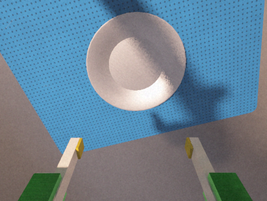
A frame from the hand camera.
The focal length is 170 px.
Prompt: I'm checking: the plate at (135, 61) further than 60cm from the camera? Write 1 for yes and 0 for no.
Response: 0

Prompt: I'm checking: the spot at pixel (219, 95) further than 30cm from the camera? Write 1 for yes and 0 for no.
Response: 1

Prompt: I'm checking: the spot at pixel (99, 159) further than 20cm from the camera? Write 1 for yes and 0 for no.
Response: 1

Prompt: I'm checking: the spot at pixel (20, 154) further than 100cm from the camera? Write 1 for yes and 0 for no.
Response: 0

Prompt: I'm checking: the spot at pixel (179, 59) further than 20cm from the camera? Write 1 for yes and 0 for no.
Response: 1

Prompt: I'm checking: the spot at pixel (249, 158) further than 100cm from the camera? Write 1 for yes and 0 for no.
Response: 0

